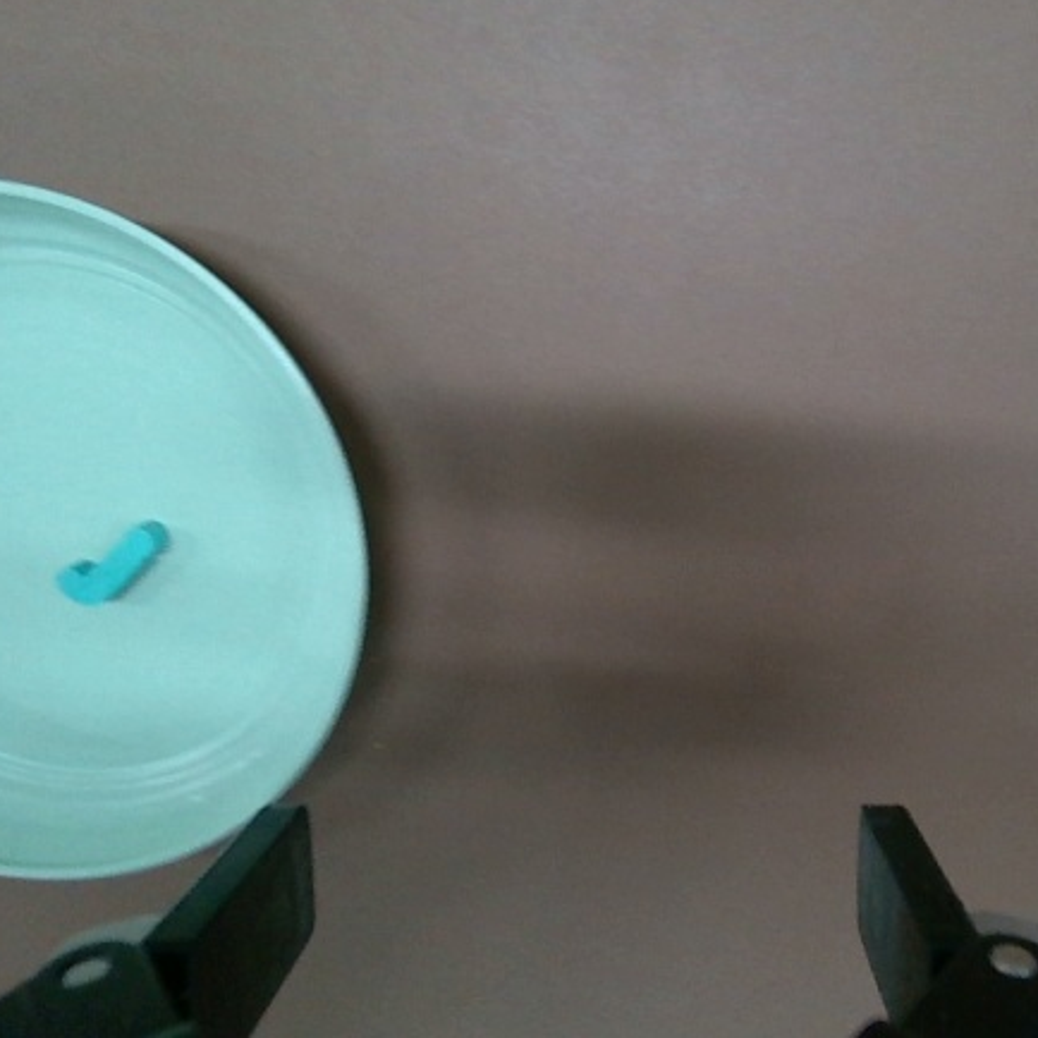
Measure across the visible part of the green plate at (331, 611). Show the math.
Physical size: about 18.5 cm
Opposite edges: (120, 218), (120, 874)
Size in the image = 874 - 218 = 656 px
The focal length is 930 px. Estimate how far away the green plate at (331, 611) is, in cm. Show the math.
Distance from the camera = focal length * physical size / size in the image = 930 * 18.5 / 656 = 26.2 cm
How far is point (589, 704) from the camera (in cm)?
28.7
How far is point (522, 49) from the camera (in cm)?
24.8
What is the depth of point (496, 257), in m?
0.259
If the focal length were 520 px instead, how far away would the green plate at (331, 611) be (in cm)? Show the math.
Distance from the camera = focal length * physical size / size in the image = 520 * 18.5 / 656 = 14.7 cm
